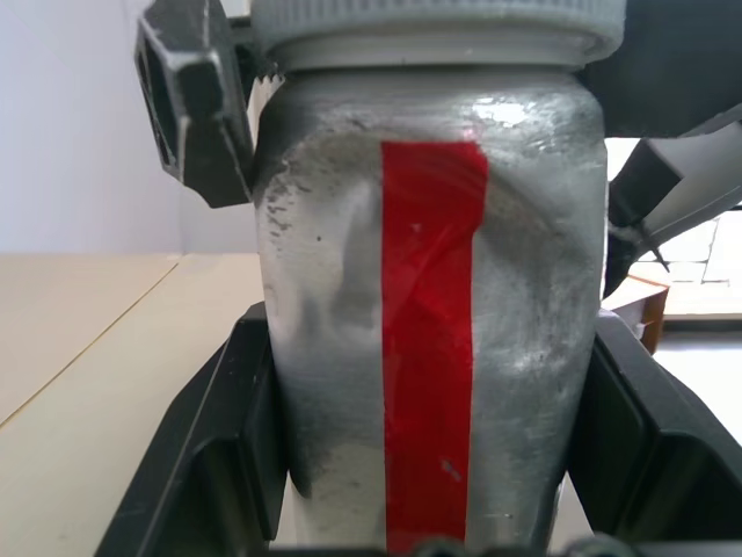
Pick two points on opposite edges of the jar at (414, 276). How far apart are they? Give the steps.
True span ≈ 4.6 cm
Endpoints: (262, 276), (601, 276)
Apparent span = 601 − 262 = 339 px
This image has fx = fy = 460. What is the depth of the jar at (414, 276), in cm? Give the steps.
Depth = focal length × true span / apparent span = 460 × 4.6 / 339 = 6.2 cm
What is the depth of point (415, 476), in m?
0.064
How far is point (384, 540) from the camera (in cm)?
6.9
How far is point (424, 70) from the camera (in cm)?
5.5
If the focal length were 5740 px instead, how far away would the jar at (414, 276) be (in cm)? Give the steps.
Depth = focal length × true span / apparent span = 5740 × 4.6 / 339 = 77.9 cm
